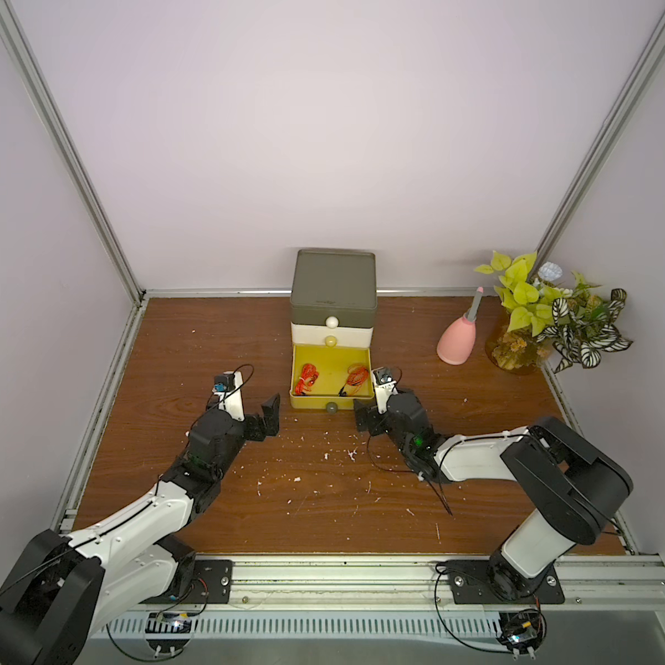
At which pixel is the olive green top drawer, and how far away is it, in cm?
(332, 314), 93.6 cm
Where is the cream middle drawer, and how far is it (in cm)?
(300, 333), 99.0 cm
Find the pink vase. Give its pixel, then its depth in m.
(456, 343), 1.024 m
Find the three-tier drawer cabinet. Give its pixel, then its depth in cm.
(333, 292), 94.6 cm
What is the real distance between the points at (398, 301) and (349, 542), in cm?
69.7
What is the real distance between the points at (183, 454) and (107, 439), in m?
0.41
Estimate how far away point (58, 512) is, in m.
0.89
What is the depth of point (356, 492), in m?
0.86
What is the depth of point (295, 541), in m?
0.80
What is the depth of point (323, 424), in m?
0.96
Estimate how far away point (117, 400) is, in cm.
101.2
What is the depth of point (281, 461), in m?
0.91
